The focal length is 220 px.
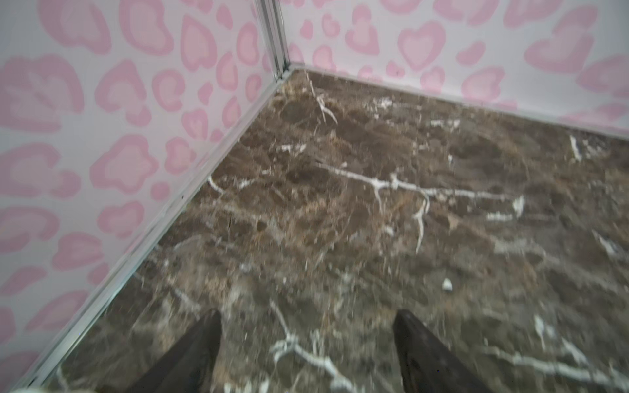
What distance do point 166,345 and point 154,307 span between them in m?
0.049

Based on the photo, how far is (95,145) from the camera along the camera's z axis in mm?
289

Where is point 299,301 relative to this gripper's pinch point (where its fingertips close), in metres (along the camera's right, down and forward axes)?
(-0.009, 0.068, 0.166)

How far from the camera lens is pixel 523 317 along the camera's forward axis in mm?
225

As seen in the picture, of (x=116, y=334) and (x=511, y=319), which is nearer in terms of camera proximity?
(x=511, y=319)

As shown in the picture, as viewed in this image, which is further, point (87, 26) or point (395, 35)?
point (395, 35)

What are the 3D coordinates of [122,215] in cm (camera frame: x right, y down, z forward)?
(-29.0, 2.9, 34.5)

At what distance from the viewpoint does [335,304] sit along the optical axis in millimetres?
255

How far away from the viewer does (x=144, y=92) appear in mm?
318

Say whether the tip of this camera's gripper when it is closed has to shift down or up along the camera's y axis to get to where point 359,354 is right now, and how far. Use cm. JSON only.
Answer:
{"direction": "down", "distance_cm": 10.5}

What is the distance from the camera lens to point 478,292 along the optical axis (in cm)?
24.1

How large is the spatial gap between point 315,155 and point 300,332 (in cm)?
23.7

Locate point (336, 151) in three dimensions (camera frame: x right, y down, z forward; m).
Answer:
(0.048, -0.067, 0.359)

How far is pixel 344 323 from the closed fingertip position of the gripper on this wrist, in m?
0.176

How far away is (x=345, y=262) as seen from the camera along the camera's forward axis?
27.5 centimetres

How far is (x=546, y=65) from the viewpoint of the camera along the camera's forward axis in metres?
0.317

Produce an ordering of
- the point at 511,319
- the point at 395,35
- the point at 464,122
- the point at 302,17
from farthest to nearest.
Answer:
the point at 302,17, the point at 395,35, the point at 464,122, the point at 511,319

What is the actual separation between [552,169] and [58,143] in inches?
24.69

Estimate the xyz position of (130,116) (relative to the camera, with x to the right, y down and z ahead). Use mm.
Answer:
(-251, -106, 313)

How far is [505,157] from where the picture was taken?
0.314 meters

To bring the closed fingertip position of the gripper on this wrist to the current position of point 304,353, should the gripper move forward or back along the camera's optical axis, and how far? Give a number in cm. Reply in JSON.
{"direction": "forward", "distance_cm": 14.1}

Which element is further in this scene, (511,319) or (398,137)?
(398,137)

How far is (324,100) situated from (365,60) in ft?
0.376

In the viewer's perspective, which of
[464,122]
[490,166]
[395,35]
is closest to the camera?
[490,166]

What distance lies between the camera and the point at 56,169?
265 millimetres

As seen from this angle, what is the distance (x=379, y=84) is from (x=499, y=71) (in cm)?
18.4

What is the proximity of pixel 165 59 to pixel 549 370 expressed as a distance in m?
0.567
